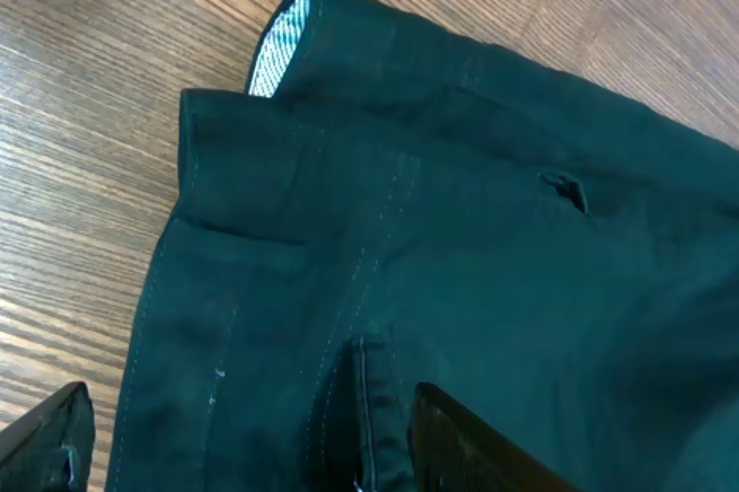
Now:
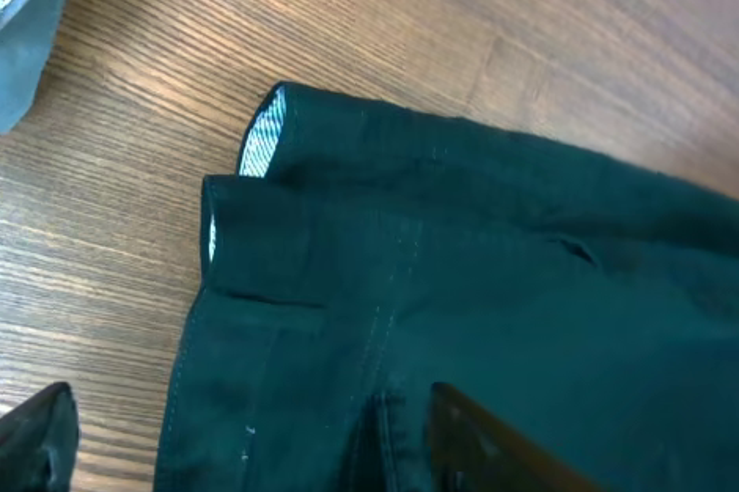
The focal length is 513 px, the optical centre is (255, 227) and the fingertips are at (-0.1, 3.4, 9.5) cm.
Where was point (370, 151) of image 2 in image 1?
[396, 72]
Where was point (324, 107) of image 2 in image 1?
[352, 15]
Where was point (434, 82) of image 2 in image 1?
[491, 7]
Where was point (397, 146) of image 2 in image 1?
[425, 69]
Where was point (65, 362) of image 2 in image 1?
[71, 262]
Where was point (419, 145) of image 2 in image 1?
[449, 70]
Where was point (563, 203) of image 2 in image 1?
[592, 152]
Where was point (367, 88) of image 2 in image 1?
[419, 4]
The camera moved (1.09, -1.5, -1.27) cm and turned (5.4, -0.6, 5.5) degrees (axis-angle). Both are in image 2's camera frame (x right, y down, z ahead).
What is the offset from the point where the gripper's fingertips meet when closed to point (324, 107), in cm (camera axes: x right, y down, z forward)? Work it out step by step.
In image 1: (352, 15)
Lens distortion: small
Without the rotation = (352, 15) rotated by (-5.4, 0.6, -5.5) degrees = (336, 61)
Disparity in y = 61 - 107 = -46 px
Pixels from centre = 61 - 227 = -166 px
Depth = (focal length * move down - pixels from centre * move ahead) / disparity = (513 * (-1.5) - (-166) * (-1.27)) / (-46) = (-769.5 - 210.82) / (-46) = -980.32 / (-46) = 21.3 cm
Right of the camera = (x - centre x) * depth / focal length = (324 - 255) * 21.3 / 513 = 2.9 cm
Down from the camera = (y - centre y) * depth / focal length = (107 - 227) * 21.3 / 513 = -5.0 cm
Offset = (right, down, depth) - fingertips = (2.9, -5.0, 21.3) - (-0.1, 3.4, 9.5) = (3.0, -8.4, 11.8) cm
Would the fingertips close on that exact spot? no
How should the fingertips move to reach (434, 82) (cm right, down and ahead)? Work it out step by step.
In image 1: (491, 7)
Lens distortion: small
Without the rotation = (491, 7) rotated by (-5.4, 0.6, -5.5) degrees = (469, 40)
Disparity in y = 40 - 82 = -42 px
Pixels from centre = 40 - 227 = -187 px
Depth = (focal length * move down - pixels from centre * move ahead) / disparity = (513 * (-1.5) - (-187) * (-1.27)) / (-42) = (-769.5 - 237.49) / (-42) = -1006.99 / (-42) = 24.0 cm
Right of the camera = (x - centre x) * depth / focal length = (434 - 255) * 24.0 / 513 = 8.4 cm
Down from the camera = (y - centre y) * depth / focal length = (82 - 227) * 24.0 / 513 = -6.8 cm
Offset = (right, down, depth) - fingertips = (8.4, -6.8, 24.0) - (-0.1, 3.4, 9.5) = (8.5, -10.2, 14.5) cm
Would the fingertips close on that exact spot? no
